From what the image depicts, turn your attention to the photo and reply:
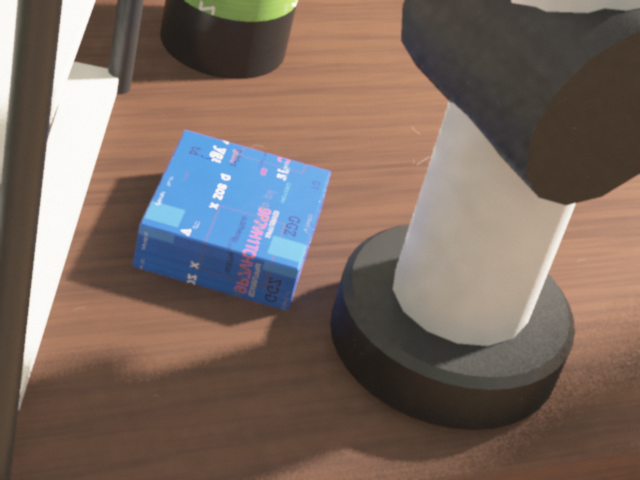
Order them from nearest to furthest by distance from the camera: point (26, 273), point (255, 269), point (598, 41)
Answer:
point (26, 273), point (598, 41), point (255, 269)

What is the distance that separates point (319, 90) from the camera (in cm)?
88.7

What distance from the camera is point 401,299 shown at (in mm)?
703

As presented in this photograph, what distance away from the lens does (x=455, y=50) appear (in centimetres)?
61.2

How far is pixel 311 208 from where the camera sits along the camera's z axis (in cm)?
75.6

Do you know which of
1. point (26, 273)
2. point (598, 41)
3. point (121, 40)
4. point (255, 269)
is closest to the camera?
point (26, 273)

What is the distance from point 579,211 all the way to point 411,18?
0.826 ft

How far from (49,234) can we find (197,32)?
18.6 centimetres

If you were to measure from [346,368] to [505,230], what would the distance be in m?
0.111

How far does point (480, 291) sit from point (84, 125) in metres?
0.248

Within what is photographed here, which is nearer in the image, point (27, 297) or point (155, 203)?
point (27, 297)

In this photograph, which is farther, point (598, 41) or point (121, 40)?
point (121, 40)

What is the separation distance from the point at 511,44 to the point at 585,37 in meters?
0.030

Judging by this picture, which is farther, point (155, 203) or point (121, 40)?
point (121, 40)

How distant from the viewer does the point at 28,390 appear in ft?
2.180

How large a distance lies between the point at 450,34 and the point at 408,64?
1.033ft

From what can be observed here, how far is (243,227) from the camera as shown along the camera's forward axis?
2.408ft

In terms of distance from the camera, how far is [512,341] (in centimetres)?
70.1

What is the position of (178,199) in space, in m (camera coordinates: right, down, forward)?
(-0.069, -0.020, 0.740)

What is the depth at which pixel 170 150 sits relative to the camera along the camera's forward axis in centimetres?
81.5

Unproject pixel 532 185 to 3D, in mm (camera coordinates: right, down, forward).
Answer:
(85, -22, 602)

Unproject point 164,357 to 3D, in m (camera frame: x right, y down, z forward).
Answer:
(-0.072, 0.054, 0.697)

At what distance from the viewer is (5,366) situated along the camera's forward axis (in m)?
0.555
